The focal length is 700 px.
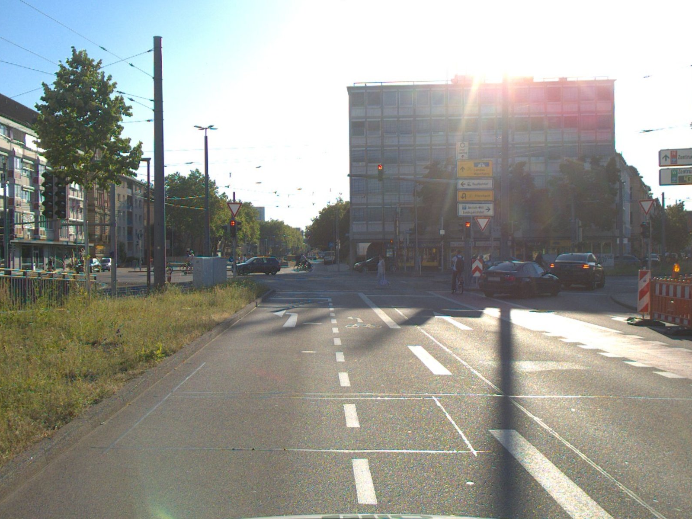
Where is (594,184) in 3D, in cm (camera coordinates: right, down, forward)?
(2605, -754, 7335)

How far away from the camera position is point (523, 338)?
13.5m

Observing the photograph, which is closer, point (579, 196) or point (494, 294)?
point (494, 294)

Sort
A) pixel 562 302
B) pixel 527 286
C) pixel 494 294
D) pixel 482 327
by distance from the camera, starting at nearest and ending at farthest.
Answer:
pixel 482 327 → pixel 562 302 → pixel 527 286 → pixel 494 294

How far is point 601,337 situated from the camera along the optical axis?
14035mm

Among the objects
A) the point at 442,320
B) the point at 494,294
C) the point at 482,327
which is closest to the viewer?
the point at 482,327

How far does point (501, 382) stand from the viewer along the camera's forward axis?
867 centimetres

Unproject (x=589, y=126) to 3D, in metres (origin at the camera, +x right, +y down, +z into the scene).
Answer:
(26.65, -13.86, 76.53)

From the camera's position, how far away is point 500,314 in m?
19.3

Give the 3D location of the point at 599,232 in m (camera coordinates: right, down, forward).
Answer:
(27.72, -2.81, 76.58)

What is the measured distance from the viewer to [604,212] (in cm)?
6922

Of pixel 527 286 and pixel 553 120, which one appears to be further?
pixel 553 120

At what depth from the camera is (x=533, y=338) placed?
13.7 meters

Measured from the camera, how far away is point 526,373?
31.4 feet

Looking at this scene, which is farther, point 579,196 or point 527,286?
point 579,196

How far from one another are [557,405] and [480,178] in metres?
29.6

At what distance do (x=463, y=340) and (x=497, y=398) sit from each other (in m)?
5.49

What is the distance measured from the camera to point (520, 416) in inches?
262

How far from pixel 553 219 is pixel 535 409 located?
7344cm

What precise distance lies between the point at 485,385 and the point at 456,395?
34.1 inches

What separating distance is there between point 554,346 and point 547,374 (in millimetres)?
3217

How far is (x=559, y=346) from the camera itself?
12424 mm

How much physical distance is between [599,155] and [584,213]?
10877 mm
